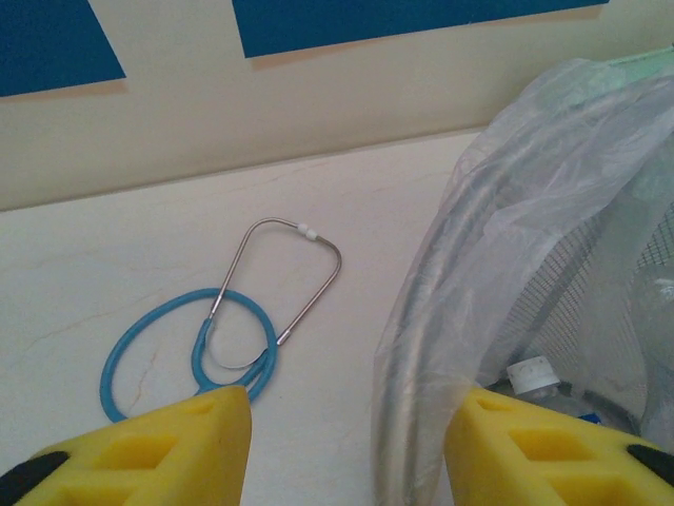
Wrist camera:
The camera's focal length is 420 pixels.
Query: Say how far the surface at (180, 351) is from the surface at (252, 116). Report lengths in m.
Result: around 0.277 m
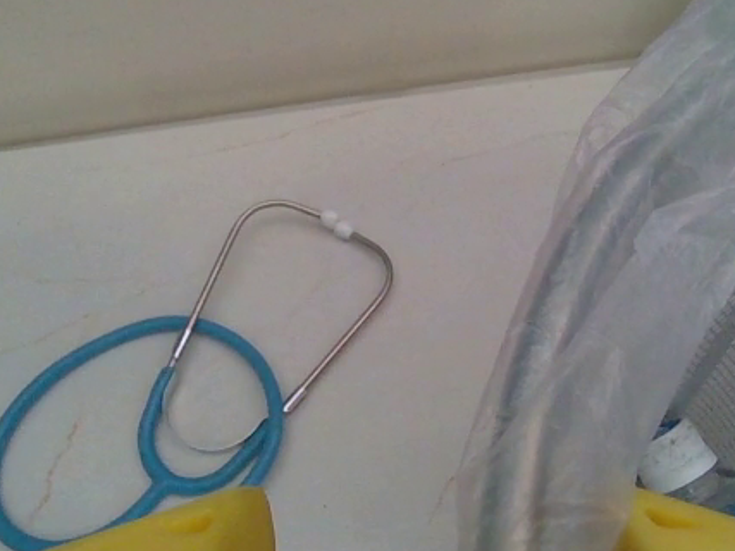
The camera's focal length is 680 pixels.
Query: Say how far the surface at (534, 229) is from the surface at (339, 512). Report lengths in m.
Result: around 0.219 m
